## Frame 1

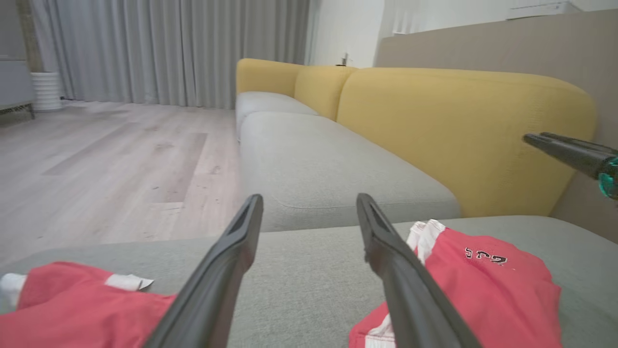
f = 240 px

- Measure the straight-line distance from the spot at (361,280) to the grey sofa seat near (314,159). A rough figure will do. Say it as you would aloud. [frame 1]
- Forty-six centimetres.
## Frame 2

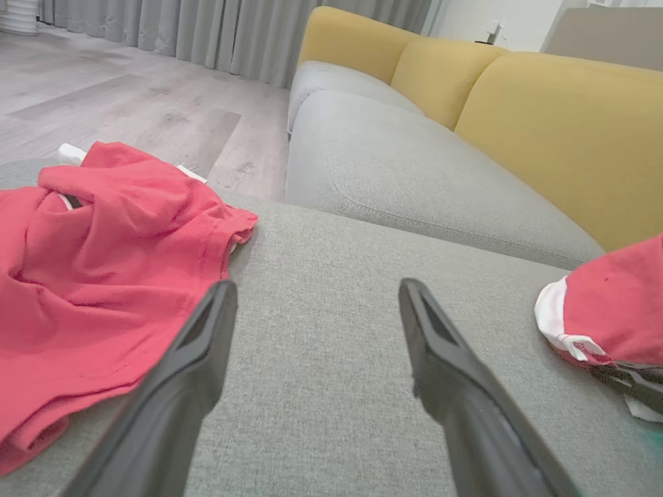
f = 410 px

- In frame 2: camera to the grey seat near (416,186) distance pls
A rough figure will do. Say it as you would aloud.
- Sixty-nine centimetres.
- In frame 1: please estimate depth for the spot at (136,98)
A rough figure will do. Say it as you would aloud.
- Two hundred ninety-four centimetres.
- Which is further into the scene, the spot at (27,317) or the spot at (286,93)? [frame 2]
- The spot at (286,93).
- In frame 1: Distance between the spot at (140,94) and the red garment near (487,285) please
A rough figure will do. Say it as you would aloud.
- Three hundred seventy-nine centimetres.
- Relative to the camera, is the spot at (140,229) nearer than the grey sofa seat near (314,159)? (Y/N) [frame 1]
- N.
